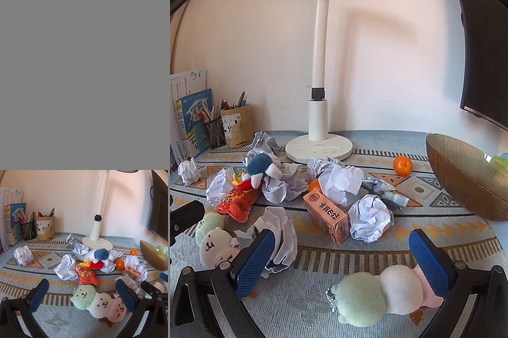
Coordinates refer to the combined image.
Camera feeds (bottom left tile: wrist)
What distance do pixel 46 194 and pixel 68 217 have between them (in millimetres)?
197

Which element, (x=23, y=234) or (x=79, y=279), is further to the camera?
(x=23, y=234)

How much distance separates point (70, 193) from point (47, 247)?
12.03 inches

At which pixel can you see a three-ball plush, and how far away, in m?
(99, 303), 0.117 m

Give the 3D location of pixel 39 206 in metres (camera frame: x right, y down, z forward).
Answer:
(-0.248, -0.270, 0.333)

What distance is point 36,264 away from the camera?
0.713 ft

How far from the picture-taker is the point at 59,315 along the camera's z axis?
0.361 feet

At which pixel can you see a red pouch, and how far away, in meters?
(87,276), 0.176 meters

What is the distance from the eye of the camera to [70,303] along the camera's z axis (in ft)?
0.453

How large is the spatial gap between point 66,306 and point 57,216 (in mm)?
419

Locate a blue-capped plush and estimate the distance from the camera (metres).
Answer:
[98,255], 0.195 metres

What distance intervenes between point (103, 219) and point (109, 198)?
138mm

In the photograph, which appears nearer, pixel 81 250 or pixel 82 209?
pixel 81 250

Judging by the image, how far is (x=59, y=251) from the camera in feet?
0.992

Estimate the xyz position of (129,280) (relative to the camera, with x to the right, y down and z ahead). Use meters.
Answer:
(0.102, 0.058, 0.150)

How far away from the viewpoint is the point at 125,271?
0.206m

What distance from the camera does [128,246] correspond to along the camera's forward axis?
1.542 ft

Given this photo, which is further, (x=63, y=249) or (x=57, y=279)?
(x=63, y=249)

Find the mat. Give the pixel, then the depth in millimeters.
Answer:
(21, 285), 141 millimeters

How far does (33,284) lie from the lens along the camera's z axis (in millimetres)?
155

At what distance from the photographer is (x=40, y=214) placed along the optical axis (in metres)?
0.303
